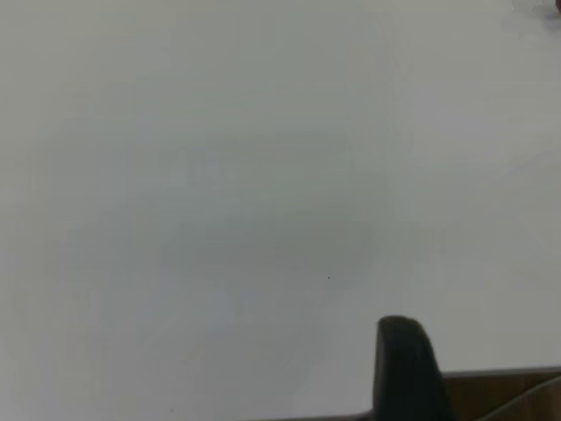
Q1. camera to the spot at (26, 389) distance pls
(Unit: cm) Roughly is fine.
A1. 45 centimeters.

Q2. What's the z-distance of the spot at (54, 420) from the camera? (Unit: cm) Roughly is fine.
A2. Somewhere near 44 centimeters.

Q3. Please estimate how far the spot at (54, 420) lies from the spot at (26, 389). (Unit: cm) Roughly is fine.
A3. Estimated: 3 centimeters.

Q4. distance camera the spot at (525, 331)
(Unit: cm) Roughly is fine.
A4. 46 centimeters from the camera.

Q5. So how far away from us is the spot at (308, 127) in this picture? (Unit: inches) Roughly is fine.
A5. Depth: 21 inches.

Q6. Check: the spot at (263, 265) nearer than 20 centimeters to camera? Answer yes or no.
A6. no

